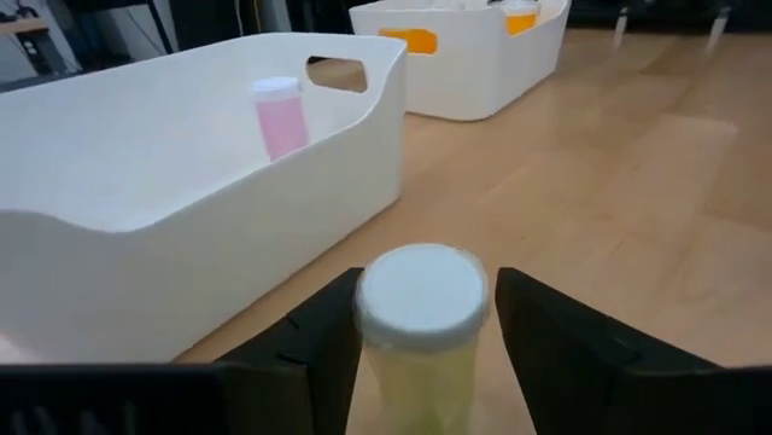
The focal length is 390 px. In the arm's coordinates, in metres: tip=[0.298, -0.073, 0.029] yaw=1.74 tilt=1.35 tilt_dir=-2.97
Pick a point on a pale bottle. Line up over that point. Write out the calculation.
Pale bottle: at (421, 317)
Where the gripper would land: (421, 374)
Gap right in the picture ≈ -0.003 m
Gap up in the picture ≈ -0.028 m, ignoring height (the point only appears above the landing spot because of the viewpoint)
Picture right, in the arm's axes = (cos(yaw), sin(yaw)) = (cos(1.74), sin(1.74)) = (-0.168, 0.986)
Picture up, in the arm's axes = (-sin(yaw), cos(yaw)) = (-0.986, -0.168)
Move = gap right · picture right + gap up · picture up = -0.003 · (-0.168, 0.986) + (-0.028) · (-0.986, -0.168) = (0.028, 0.002) m
New position = tip + move = (0.298, -0.073) + (0.028, 0.002) = (0.326, -0.071) m
Length of the move = √(0.028² + 0.002²) = 0.028 m
Lined up before moving (within 0.02 m)? 0.028 ≥ 0.02, so no
